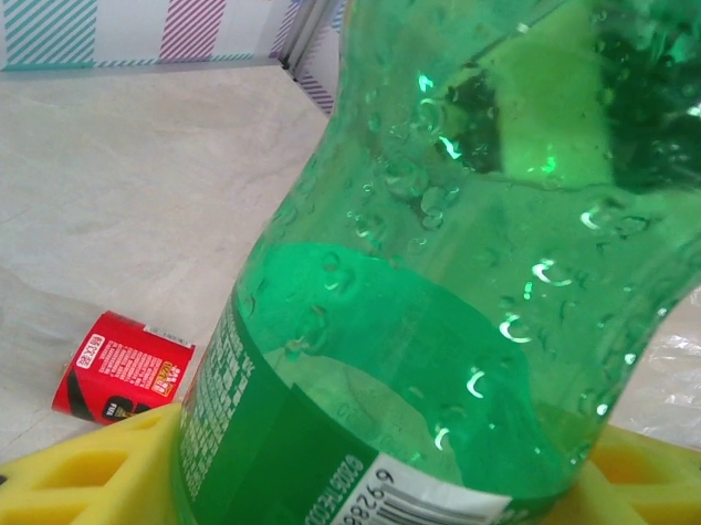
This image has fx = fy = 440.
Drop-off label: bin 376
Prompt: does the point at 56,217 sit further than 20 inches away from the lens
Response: No

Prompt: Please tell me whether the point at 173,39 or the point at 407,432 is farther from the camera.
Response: That would be the point at 173,39.

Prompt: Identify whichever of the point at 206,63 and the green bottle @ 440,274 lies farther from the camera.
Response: Farther: the point at 206,63

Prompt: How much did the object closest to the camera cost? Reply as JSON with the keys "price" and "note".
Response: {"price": null, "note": "The photo doesn't show what it cost, so I can't tell."}

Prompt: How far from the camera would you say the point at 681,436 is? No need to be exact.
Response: I'd estimate 9 inches.

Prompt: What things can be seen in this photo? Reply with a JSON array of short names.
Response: ["green plastic bottle", "red can-like container", "yellow gripper fingers", "pale tabletop", "white panels with striped patches", "clear plastic wrap"]

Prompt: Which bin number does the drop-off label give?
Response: Bin 376

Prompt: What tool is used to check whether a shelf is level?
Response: A spirit level

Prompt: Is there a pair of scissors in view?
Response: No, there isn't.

